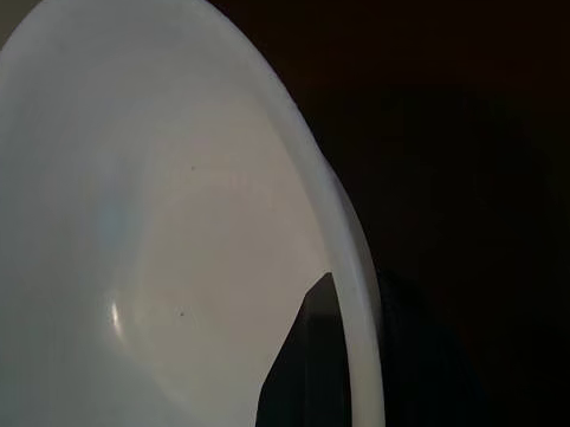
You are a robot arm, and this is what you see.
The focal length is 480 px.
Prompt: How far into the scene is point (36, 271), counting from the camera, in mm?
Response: 164

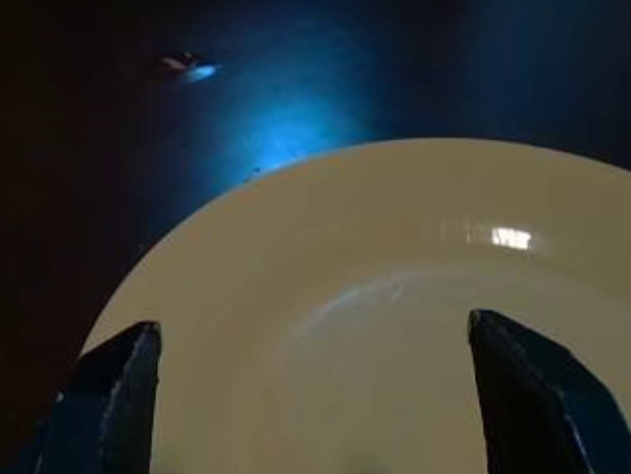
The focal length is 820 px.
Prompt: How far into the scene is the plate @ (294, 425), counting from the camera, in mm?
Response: 202

